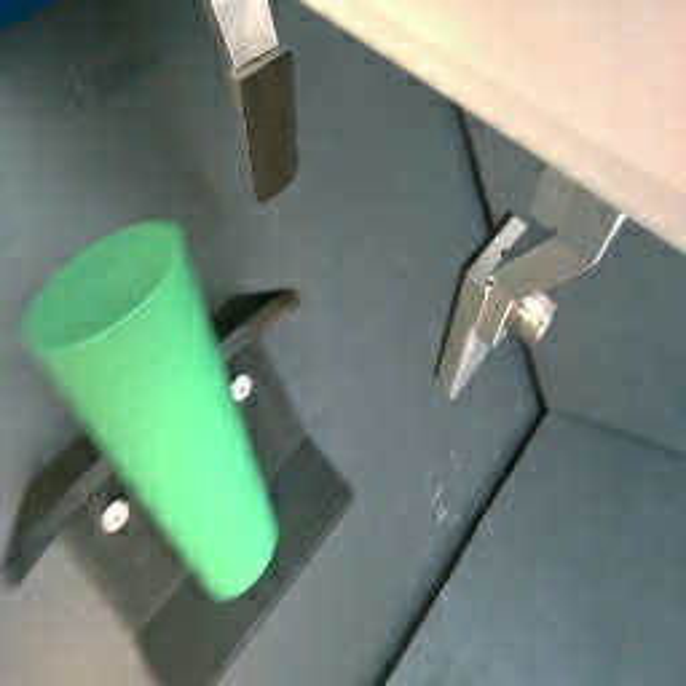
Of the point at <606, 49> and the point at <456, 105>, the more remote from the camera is the point at <456, 105>.
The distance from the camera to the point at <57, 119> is 19.0 centimeters.
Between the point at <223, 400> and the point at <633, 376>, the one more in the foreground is the point at <223, 400>.
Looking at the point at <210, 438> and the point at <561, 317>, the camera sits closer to the point at <210, 438>.
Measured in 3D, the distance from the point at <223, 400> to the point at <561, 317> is 31.6 centimeters.
